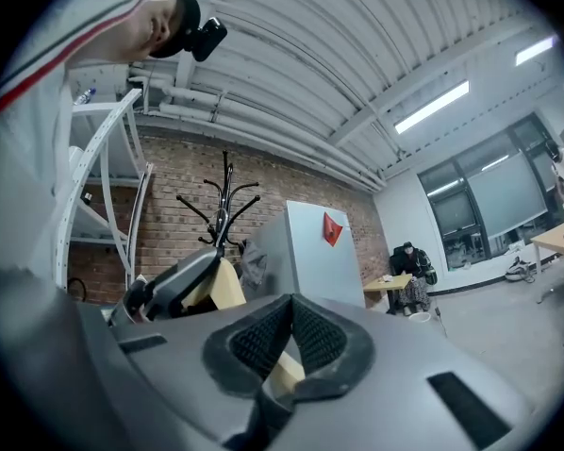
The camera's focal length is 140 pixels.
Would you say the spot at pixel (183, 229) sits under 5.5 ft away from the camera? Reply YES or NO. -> YES
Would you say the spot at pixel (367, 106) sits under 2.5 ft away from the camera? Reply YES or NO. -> NO
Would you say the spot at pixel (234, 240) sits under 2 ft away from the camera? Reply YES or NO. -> NO
